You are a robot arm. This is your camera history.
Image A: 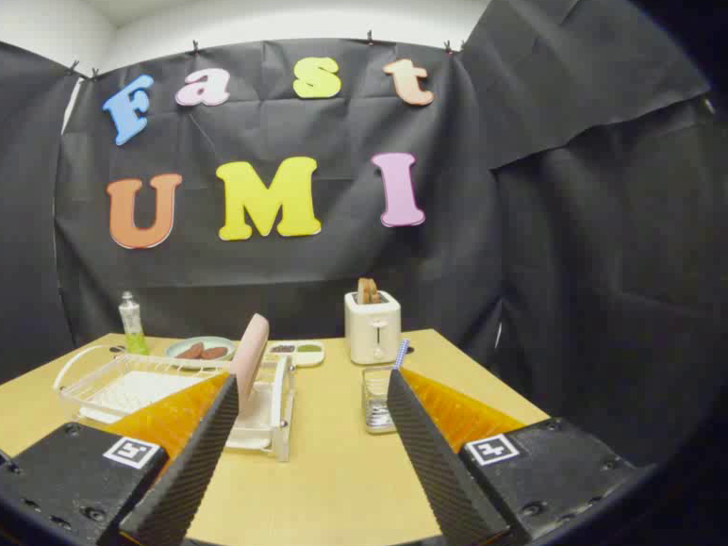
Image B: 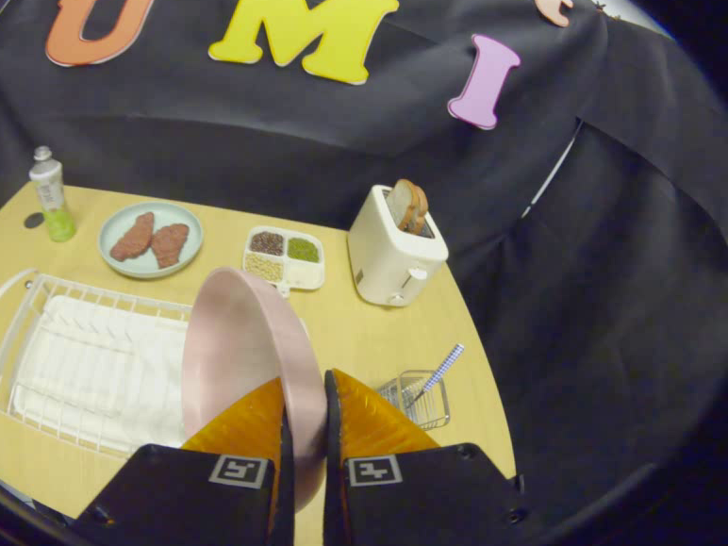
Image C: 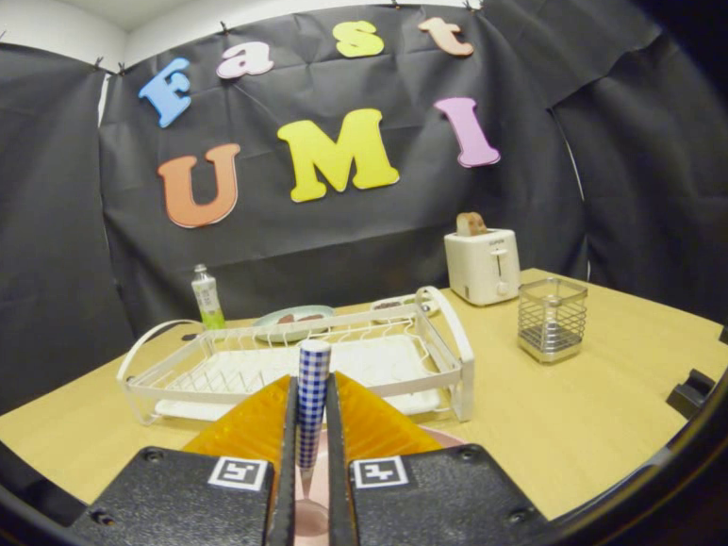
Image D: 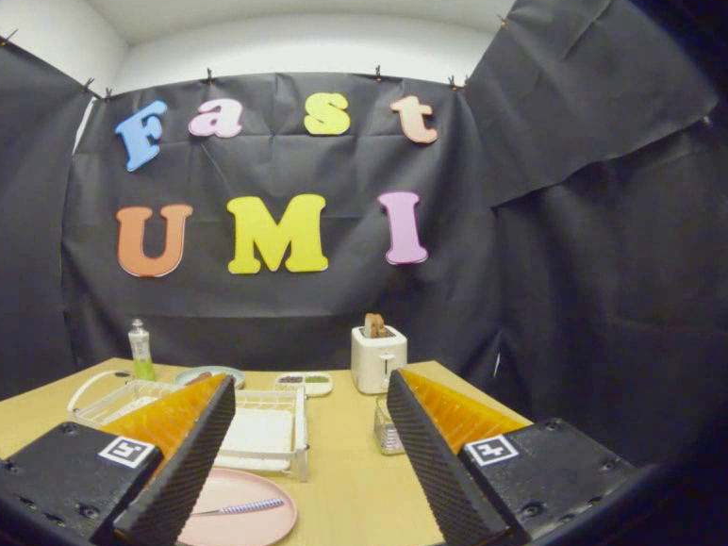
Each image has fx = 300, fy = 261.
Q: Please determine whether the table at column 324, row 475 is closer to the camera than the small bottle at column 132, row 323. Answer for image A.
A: yes
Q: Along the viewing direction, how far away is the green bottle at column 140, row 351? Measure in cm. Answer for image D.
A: 63.7
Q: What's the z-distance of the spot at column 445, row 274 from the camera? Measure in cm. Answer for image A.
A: 110.7
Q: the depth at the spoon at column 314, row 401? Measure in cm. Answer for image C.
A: 12.2
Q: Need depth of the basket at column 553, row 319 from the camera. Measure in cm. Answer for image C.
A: 33.1
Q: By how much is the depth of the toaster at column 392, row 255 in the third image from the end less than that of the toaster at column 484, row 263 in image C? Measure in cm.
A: 8.7
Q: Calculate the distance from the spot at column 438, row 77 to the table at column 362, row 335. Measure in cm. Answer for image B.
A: 68.1
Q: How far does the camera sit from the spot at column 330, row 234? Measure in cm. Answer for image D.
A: 107.5
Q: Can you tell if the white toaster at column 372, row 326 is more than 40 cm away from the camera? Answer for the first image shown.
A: yes
